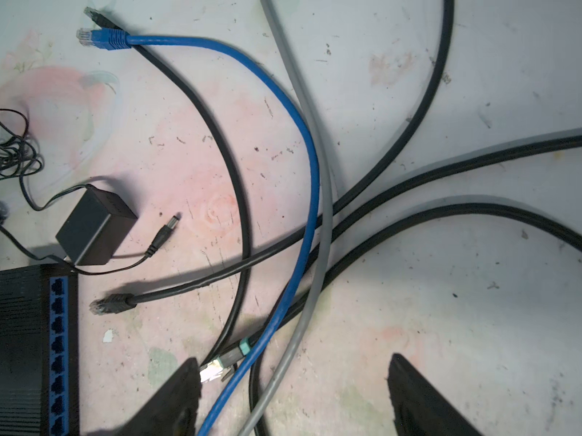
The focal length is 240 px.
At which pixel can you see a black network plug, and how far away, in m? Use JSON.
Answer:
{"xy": [112, 305], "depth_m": 0.190}

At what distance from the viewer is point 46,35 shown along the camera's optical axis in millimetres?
273

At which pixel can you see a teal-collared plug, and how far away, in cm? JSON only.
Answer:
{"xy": [228, 356], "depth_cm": 15.6}

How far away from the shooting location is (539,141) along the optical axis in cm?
14.4

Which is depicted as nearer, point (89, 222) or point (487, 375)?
point (487, 375)

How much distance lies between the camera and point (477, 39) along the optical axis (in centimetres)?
16.0

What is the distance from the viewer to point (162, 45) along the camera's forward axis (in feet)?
0.75

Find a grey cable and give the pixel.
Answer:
(327, 210)

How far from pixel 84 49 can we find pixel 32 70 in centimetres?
7.3

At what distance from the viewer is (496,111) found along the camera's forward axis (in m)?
0.15

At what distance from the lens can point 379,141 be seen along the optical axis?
168 millimetres

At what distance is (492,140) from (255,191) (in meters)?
0.15

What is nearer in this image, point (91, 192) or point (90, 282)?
point (91, 192)

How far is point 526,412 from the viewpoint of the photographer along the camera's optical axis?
0.13 m

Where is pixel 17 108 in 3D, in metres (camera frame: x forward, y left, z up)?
(0.271, 0.296, 0.111)

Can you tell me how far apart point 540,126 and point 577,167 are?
28 mm

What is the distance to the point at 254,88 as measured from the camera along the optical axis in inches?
7.78

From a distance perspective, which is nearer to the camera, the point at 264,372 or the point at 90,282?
the point at 264,372

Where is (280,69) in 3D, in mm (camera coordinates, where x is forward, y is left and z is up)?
(194, 8, 107)

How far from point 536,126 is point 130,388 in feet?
1.09

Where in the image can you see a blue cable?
(313, 169)
